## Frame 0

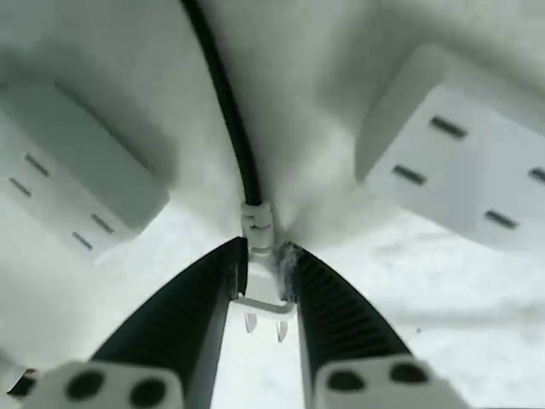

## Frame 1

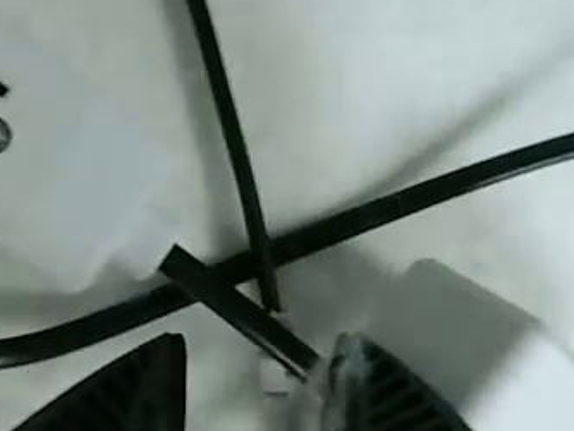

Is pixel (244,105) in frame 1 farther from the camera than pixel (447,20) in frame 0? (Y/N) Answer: Y
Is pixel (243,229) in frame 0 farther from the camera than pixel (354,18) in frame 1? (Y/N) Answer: N
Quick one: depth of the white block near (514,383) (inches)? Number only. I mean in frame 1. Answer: 5.1
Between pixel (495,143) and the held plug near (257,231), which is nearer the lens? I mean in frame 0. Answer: pixel (495,143)
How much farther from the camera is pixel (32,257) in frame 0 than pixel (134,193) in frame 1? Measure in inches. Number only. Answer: 1.1
